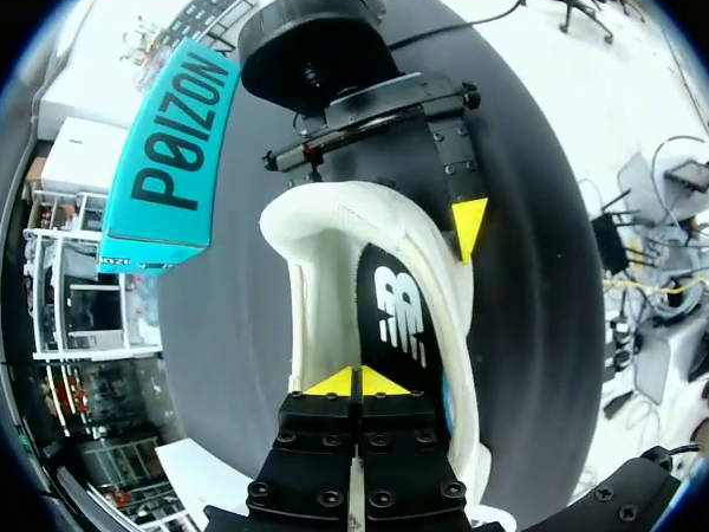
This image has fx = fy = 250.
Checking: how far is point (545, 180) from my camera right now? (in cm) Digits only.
13.0
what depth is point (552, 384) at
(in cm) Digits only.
11.7
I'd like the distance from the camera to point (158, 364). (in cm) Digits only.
226.4
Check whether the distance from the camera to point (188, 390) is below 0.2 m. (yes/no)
No.
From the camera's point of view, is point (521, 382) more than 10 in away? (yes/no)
No.
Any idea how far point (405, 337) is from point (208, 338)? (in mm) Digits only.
297
